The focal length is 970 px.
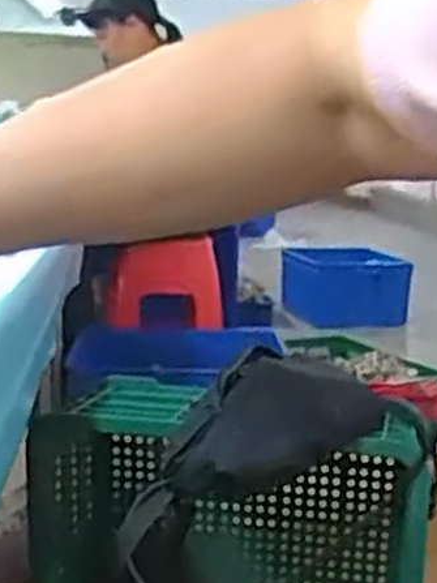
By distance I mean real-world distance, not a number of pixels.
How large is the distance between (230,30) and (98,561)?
0.824 m

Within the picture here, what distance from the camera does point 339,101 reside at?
0.377 metres

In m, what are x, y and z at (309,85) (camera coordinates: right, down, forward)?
(0.035, -0.077, 0.379)

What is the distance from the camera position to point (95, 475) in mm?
1076

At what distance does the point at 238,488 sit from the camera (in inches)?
33.82

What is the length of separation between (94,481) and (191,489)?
258 millimetres

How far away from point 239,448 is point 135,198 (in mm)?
503

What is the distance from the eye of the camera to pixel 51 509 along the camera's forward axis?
1060mm

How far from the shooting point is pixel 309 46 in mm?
378

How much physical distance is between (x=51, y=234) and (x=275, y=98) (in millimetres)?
104

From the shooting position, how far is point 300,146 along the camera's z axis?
388mm

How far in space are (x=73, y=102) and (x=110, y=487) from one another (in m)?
0.758

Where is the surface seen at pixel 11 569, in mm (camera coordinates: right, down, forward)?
(-249, 333, 1140)

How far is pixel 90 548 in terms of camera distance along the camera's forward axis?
1.083 m

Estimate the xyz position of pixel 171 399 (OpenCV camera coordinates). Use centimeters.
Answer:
(-5.0, 11.6, 102.7)

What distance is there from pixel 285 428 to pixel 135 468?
279 mm

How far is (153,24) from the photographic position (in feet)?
9.312

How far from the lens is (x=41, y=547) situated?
105.9 cm
